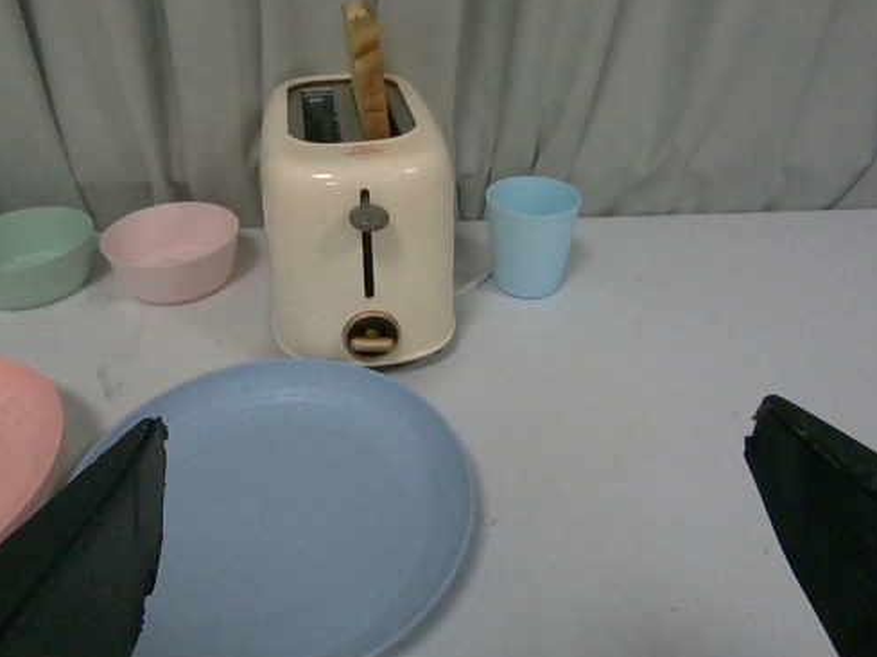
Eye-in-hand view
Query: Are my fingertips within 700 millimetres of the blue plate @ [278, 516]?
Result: Yep
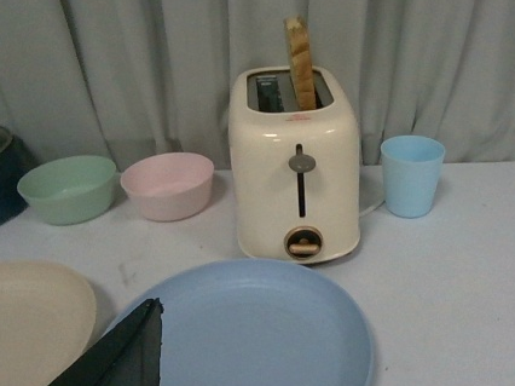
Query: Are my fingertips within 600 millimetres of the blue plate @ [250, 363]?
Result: Yep
